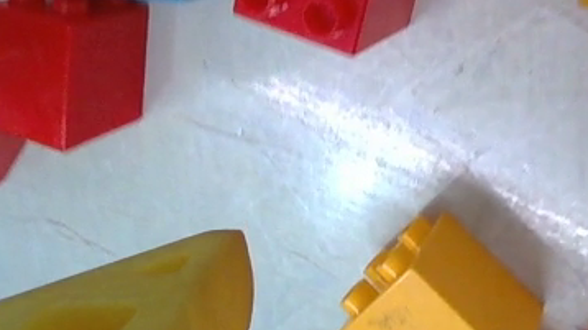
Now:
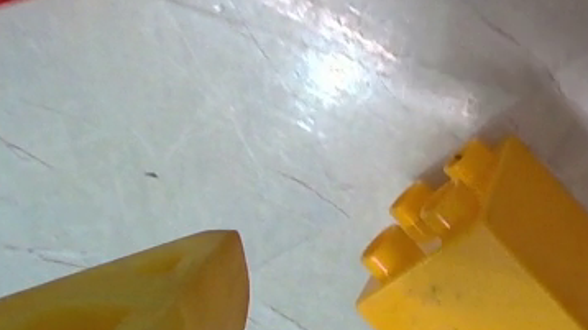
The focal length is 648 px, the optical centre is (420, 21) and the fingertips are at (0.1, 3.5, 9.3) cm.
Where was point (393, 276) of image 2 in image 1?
[360, 313]
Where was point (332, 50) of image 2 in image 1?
[319, 157]
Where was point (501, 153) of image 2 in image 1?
[436, 223]
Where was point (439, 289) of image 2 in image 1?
[389, 318]
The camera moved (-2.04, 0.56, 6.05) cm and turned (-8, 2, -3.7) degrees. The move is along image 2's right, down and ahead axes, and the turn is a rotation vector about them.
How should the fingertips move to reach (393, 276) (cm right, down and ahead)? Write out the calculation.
Match in image 1: (360, 313)
Lens distortion: small
With the camera's turn undone = (360, 313) rotated by (8, -2, 3.7) degrees = (326, 206)
Parallax in y = 206 - 276 = -70 px
Pixels from centre = 206 - 21 = 185 px
Depth = (focal length * move down - pixels from centre * move ahead) / parallax = (648 * 0.56 - 185 * 6.05) / (-70) = (362.88 - 1119.25) / (-70) = -756.37 / (-70) = 10.8 cm
Right of the camera = (x - centre x) * depth / focal length = (393 - 420) * 10.8 / 648 = -0.5 cm
Down from the camera = (y - centre y) * depth / focal length = (276 - 21) * 10.8 / 648 = 4.2 cm
Offset = (right, down, depth) - fingertips = (-0.5, 4.2, 10.8) - (0.1, 3.5, 9.3) = (-0.6, 0.7, 1.5) cm
Between the fingers? maybe
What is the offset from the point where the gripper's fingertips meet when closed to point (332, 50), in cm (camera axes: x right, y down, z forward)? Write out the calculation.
Match in image 1: (319, 157)
Lens distortion: small
With the camera's turn undone = (319, 157) rotated by (8, -2, 3.7) degrees = (292, 58)
Parallax in x = 292 - 332 = -40 px
Pixels from centre = 292 - 420 = -128 px
Depth = (focal length * move right - pixels from centre * move ahead) / parallax = (648 * (-2.04) - (-128) * 6.05) / (-40) = (-1321.92 - (-774.4)) / (-40) = -547.52 / (-40) = 13.7 cm
Right of the camera = (x - centre x) * depth / focal length = (332 - 420) * 13.7 / 648 = -1.9 cm
Down from the camera = (y - centre y) * depth / focal length = (50 - 21) * 13.7 / 648 = 0.6 cm
Offset = (right, down, depth) - fingertips = (-1.9, 0.6, 13.7) - (0.1, 3.5, 9.3) = (-2.0, -2.9, 4.4) cm
Between the fingers? no
